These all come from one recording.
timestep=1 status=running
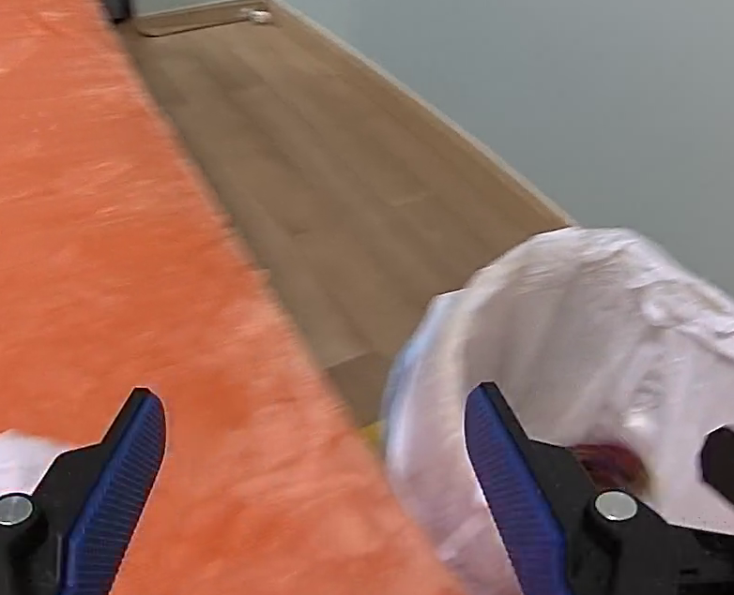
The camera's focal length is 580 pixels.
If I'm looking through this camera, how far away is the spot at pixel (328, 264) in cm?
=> 108.1 cm.
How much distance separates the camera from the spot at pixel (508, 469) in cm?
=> 9.8 cm.
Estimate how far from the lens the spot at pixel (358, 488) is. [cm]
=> 28.1 cm.
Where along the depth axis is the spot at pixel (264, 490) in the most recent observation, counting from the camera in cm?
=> 26.8 cm.
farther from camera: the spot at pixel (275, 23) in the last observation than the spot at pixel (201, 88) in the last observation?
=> Yep.
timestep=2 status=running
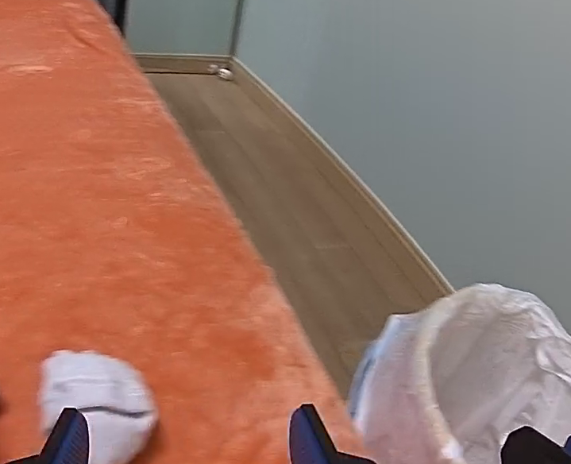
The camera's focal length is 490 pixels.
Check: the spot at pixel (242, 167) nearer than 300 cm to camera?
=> Yep.
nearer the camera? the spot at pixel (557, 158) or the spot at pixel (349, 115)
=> The spot at pixel (557, 158).
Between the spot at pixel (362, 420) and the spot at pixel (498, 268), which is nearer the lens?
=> The spot at pixel (362, 420).
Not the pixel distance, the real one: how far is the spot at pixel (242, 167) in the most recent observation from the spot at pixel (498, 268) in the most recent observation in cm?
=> 80.4 cm.
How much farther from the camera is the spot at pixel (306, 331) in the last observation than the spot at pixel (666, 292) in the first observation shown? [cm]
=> 67.9 cm.
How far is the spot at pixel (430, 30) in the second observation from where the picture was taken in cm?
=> 118.7 cm.
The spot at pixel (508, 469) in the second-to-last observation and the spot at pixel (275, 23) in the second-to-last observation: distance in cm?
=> 203.3 cm.
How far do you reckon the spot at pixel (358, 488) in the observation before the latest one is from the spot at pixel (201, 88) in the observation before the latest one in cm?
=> 145.5 cm.
